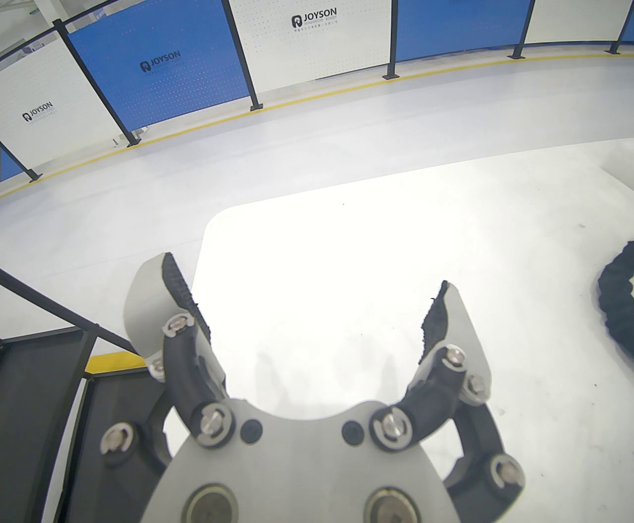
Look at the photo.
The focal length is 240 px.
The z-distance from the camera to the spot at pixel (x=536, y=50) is 2.25 meters.
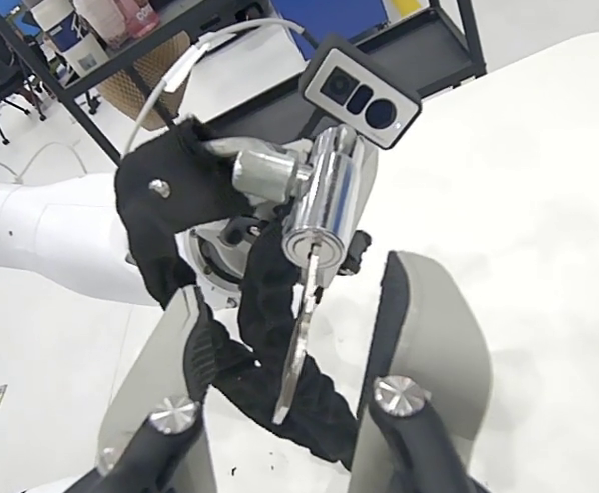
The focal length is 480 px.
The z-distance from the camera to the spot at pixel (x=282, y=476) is 0.34 meters.
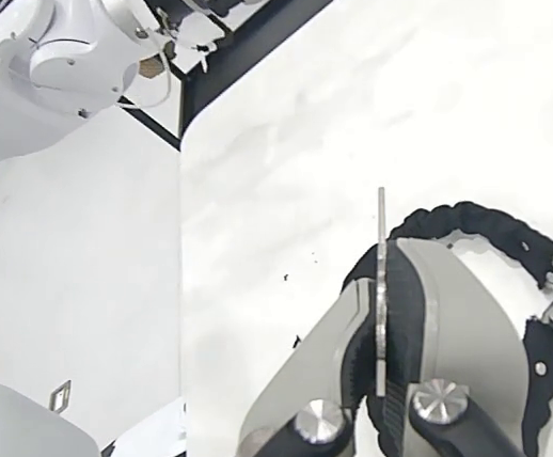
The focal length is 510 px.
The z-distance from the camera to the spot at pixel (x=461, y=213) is 0.35 meters.
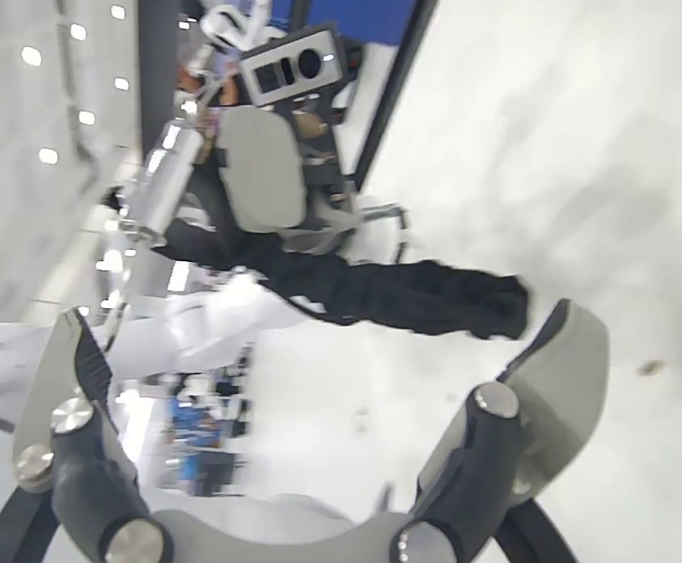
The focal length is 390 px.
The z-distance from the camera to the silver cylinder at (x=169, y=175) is 0.13 meters.
